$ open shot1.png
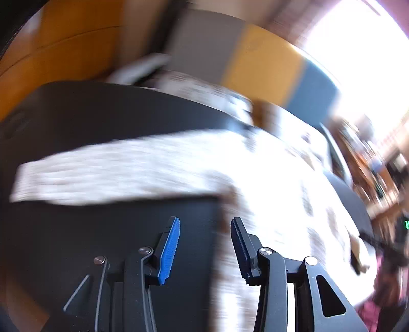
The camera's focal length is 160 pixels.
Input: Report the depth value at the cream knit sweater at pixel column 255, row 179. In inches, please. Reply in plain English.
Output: The depth is 12.7 in.
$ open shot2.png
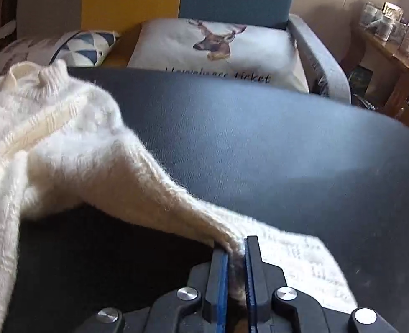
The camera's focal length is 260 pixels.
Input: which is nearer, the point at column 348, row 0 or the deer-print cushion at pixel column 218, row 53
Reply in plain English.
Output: The deer-print cushion at pixel column 218, row 53 is closer.
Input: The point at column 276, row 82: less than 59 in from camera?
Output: yes
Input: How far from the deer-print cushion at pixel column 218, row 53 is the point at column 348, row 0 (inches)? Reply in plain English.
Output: The distance is about 31.0 in.
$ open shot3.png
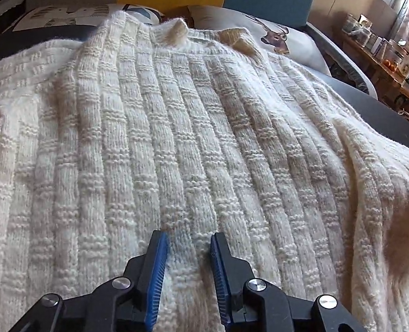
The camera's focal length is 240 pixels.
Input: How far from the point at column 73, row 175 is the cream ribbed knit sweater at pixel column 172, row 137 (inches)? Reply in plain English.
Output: Somewhere around 2.6 in.
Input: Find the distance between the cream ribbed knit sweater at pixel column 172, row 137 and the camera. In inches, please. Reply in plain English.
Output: It's 6.0 in away.
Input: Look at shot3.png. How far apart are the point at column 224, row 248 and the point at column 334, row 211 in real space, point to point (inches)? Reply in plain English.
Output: I get 3.7 in.
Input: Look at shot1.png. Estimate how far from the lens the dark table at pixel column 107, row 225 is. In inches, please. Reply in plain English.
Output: Somewhere near 7.9 in.
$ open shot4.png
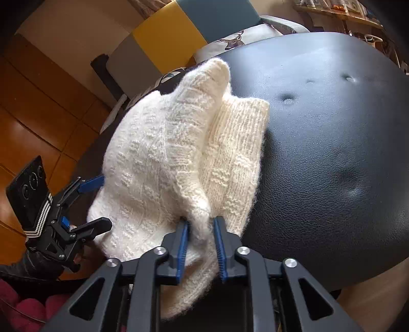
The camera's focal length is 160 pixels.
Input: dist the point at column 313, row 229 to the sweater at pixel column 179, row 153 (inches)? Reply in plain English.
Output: They're about 5.4 in apart.
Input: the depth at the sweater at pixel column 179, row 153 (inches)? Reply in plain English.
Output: It's roughly 5.2 in from the lens.
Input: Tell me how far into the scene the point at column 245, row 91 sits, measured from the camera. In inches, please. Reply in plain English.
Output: Close to 9.3 in.
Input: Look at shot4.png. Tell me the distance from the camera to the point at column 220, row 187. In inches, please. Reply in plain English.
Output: Maybe 5.5 in.
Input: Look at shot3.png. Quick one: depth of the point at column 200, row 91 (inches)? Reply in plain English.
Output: Roughly 7.7 in from the viewpoint.
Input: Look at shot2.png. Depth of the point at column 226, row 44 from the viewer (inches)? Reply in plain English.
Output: That's 24.1 in.
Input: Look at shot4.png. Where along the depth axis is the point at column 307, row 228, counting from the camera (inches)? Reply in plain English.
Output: I'd say 4.4 in.
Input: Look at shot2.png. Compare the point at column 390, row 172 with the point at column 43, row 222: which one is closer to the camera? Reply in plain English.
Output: The point at column 43, row 222 is closer.
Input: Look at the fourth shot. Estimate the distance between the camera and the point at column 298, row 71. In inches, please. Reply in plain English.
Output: It's 7.6 in away.
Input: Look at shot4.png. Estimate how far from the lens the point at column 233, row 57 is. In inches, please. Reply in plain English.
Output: Somewhere near 12.8 in.
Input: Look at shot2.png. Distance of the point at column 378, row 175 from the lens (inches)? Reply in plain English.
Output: Somewhere near 10.5 in.
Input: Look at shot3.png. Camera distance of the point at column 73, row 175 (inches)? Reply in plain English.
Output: Somewhere near 4.6 in.
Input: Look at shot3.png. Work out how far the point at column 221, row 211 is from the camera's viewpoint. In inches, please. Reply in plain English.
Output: Close to 5.1 in.
